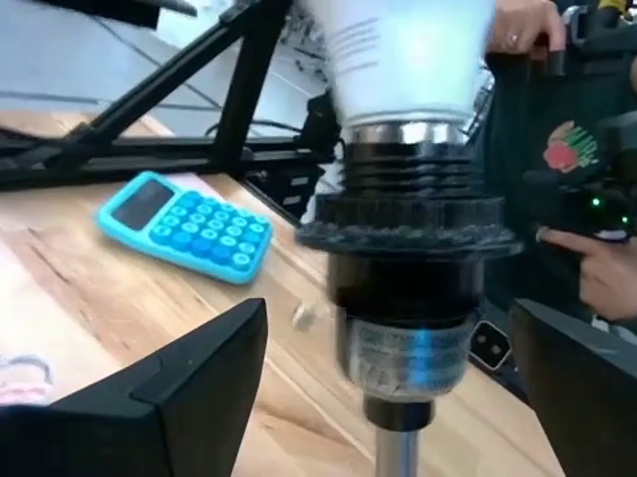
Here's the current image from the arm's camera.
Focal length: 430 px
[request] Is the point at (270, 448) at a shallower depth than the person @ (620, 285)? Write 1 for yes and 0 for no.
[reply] 1
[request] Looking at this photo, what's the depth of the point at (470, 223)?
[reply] 0.087 m
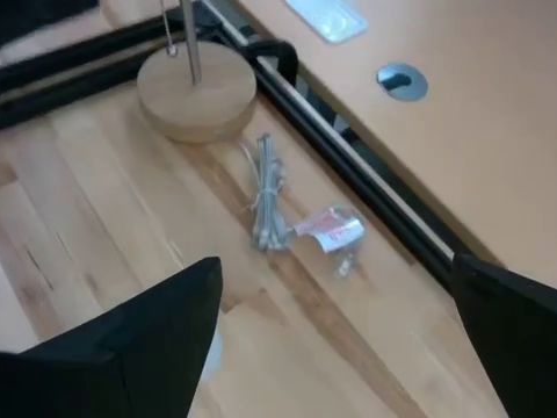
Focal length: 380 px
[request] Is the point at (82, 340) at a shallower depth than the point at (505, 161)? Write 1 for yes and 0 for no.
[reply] 1
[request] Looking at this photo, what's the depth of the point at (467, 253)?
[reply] 0.426 m
